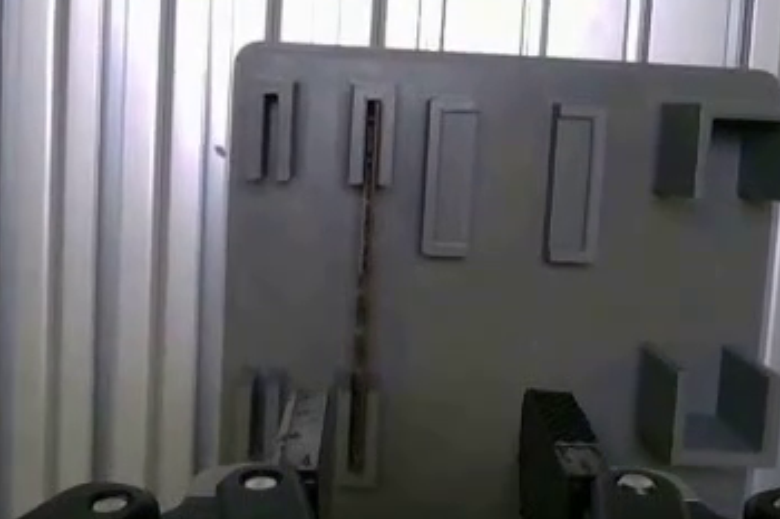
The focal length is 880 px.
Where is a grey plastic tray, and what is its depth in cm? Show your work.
Location: (573, 208)
Opposite edges: (225, 317), (757, 345)
Size in the image = sqrt((757 - 225)^2 + (345 - 317)^2) = 533 px
Actual size ≈ 20.5 cm
Depth = focal length * actual size / size in the image = 880 * 20.5 / 533 = 33.8 cm
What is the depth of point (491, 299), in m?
0.334
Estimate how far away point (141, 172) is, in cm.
33.5
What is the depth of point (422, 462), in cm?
34.0
